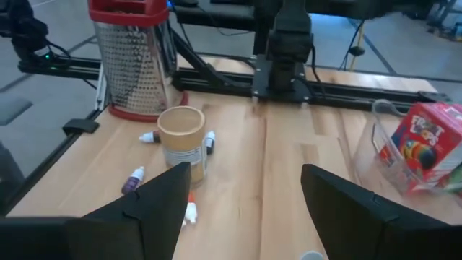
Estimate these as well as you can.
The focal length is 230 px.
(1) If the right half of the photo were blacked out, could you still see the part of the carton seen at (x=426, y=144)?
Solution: no
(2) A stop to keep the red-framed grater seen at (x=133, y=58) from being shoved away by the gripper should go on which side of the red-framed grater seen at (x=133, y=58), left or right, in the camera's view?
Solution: left
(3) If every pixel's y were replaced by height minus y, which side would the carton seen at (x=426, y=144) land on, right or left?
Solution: right
